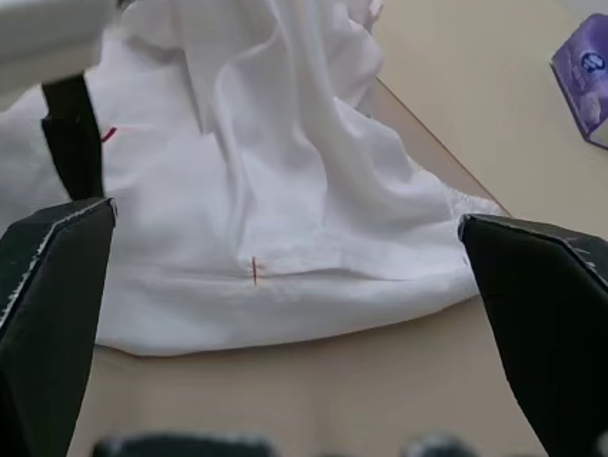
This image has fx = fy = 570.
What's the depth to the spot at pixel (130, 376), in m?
roughly 0.216 m
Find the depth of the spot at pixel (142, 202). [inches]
roughly 10.0 in
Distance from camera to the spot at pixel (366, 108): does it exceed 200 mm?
yep
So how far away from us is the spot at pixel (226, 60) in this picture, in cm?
roughly 28.9 cm
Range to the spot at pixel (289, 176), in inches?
roughly 11.8 in
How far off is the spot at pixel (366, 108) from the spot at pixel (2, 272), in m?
roughly 0.328 m
